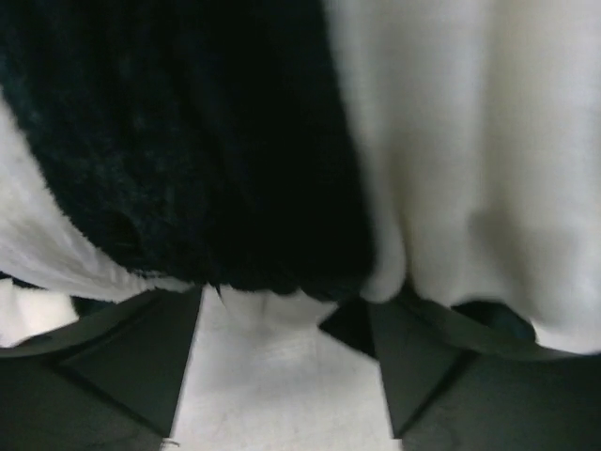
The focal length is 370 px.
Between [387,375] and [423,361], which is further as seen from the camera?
[387,375]

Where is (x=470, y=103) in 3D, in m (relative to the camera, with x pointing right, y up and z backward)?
(0.041, 0.030, -0.089)

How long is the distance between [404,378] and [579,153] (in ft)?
0.242

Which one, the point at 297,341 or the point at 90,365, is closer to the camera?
the point at 90,365

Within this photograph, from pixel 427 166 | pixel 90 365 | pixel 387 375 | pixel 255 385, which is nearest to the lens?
pixel 90 365

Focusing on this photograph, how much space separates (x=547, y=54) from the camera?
0.083 metres

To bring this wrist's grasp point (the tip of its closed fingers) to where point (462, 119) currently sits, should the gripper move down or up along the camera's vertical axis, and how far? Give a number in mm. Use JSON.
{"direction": "up", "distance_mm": 44}

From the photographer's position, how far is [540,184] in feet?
0.316

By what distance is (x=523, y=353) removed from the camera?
0.063 metres

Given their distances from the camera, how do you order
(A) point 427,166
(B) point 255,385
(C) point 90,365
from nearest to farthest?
(C) point 90,365 < (A) point 427,166 < (B) point 255,385

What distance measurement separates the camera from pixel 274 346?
0.236 meters

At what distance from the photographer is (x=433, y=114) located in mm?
88

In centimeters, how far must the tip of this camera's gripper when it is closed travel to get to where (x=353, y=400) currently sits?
13.9

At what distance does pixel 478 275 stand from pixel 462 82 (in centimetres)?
6.0

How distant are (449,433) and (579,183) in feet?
0.235

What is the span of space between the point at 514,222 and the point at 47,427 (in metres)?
0.117

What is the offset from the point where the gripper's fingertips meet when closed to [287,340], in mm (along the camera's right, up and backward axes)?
(-2, -54, -88)

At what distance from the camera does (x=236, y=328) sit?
0.766 ft

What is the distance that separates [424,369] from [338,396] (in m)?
0.175

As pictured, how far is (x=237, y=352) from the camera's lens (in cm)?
23.3

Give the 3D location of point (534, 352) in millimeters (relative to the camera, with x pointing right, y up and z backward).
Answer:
(41, -22, -64)

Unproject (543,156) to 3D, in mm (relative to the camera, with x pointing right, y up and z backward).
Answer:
(63, 19, -93)

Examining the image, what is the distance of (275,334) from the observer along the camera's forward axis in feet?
0.776

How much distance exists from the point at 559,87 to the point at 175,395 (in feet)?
0.453

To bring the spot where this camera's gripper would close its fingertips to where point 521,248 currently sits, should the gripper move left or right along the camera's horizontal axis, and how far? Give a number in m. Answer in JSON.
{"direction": "right", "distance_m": 0.069}

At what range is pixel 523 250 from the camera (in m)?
0.105
